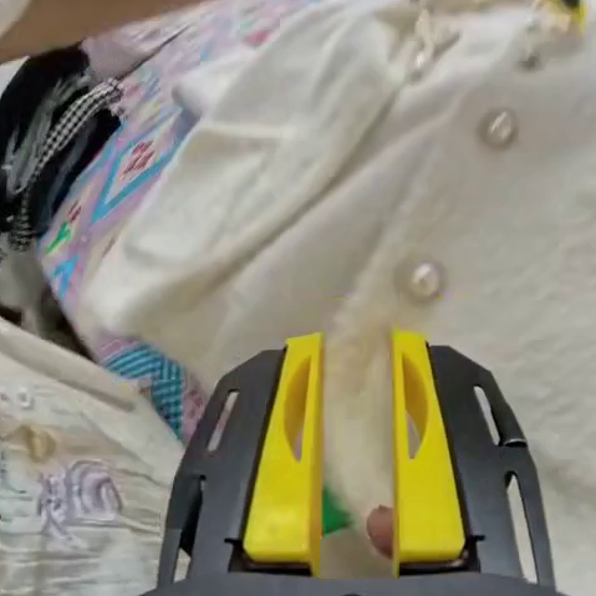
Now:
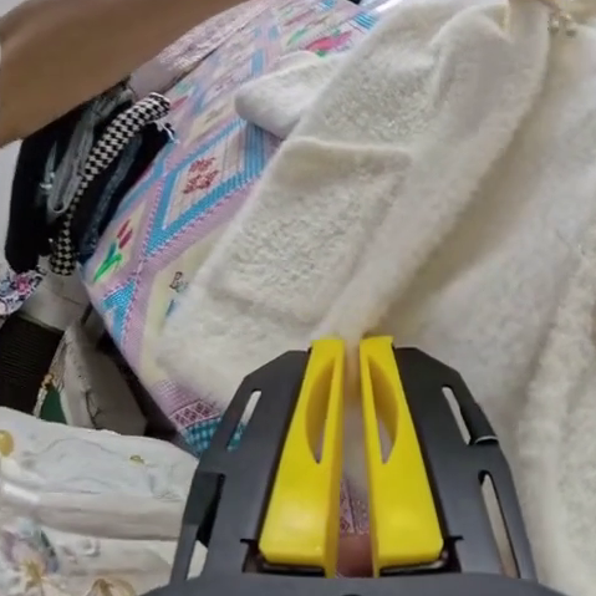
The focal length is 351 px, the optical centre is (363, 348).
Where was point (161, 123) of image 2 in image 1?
[114, 108]
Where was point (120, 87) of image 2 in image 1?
[78, 73]
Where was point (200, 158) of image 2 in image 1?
[142, 141]
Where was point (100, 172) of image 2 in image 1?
[55, 154]
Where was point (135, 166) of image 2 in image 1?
[88, 149]
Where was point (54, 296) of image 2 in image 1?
[15, 279]
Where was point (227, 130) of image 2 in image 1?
[168, 115]
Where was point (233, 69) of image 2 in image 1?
[186, 56]
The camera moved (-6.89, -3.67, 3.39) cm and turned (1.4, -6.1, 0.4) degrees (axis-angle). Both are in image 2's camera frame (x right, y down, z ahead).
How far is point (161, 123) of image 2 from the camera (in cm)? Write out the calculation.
Match in image 1: (114, 108)
Lens distortion: too large to triangulate
Estimated depth ≈ 72.5 cm
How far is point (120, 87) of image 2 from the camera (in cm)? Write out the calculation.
Match in image 1: (78, 73)
Lens distortion: too large to triangulate
Estimated depth ≈ 62.2 cm
